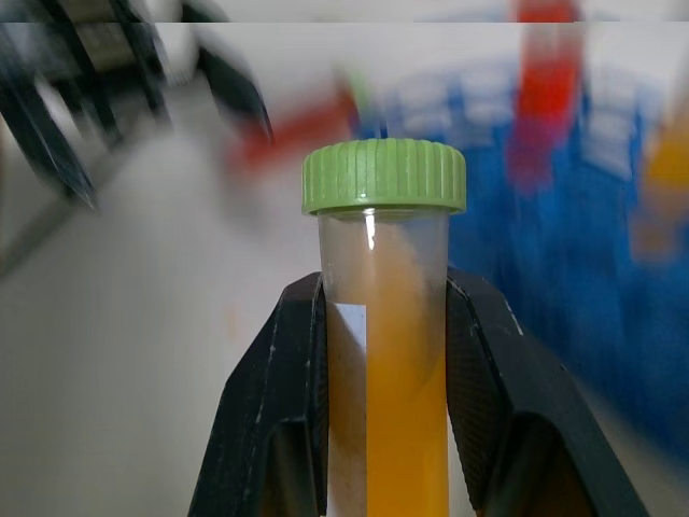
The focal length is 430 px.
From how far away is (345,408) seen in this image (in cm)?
8.1

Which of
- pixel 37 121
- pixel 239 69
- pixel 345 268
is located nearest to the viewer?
pixel 345 268

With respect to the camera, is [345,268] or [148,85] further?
[148,85]

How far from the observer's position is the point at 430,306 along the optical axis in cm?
8.0

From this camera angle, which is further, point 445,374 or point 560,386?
point 445,374

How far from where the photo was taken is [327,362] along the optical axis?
0.271ft

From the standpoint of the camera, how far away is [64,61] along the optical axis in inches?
6.72

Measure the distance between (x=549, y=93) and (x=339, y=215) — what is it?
16.7 centimetres

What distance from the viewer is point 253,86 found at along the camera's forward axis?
19.4 centimetres

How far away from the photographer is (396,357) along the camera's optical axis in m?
0.078

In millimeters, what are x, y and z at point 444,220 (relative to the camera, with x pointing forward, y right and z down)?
(83, 20, -7)

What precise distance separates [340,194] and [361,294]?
0.019m

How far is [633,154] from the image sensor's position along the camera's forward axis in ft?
0.643

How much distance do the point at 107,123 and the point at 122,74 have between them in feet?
0.076

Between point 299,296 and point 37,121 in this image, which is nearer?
point 299,296

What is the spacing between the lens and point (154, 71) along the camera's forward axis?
0.199 metres

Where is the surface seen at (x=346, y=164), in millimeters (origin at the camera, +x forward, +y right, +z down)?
(76, 1, -17)

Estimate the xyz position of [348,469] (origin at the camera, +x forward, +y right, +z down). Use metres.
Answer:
(0.082, 0.002, 0.041)

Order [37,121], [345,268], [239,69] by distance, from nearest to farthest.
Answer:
[345,268] → [37,121] → [239,69]

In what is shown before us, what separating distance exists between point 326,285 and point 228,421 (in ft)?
0.110

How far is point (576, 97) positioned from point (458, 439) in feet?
0.605

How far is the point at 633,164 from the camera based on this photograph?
0.192 meters

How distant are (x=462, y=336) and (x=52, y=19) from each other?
191 mm
